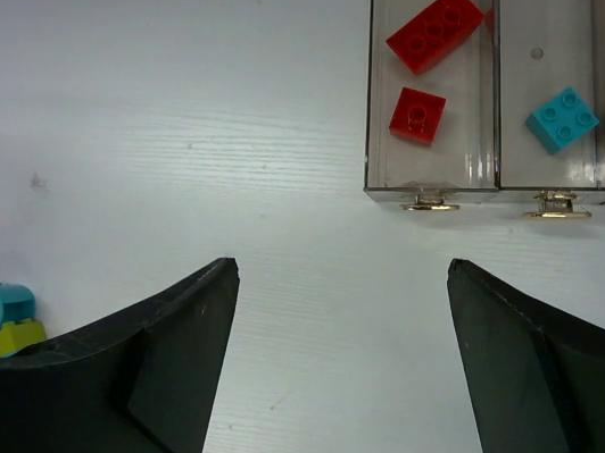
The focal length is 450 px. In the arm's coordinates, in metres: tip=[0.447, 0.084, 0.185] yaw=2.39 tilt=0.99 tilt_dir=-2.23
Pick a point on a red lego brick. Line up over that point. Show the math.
Red lego brick: pixel (441, 26)
Spot straight below the gripper: (378, 265)
Gap right in the picture: about 0.049 m
Gap up in the picture: about 0.165 m
Picture right, in the arm's axes = (cos(yaw), sin(yaw)) = (cos(2.39), sin(2.39)) = (-0.731, 0.683)
Picture up, in the arm's axes = (-sin(yaw), cos(yaw)) = (-0.683, -0.731)
Move = gap right * picture right + gap up * picture up = 0.049 * (-0.731, 0.683) + 0.165 * (-0.683, -0.731) = (-0.149, -0.087) m
Target = tip + move = (0.447, 0.084) + (-0.149, -0.087) = (0.298, -0.003) m
Distance to move = sqrt((-0.149)^2 + (-0.087)^2) = 0.173 m
Lined up already (within 0.02 m)? 0.173 >= 0.02, so no
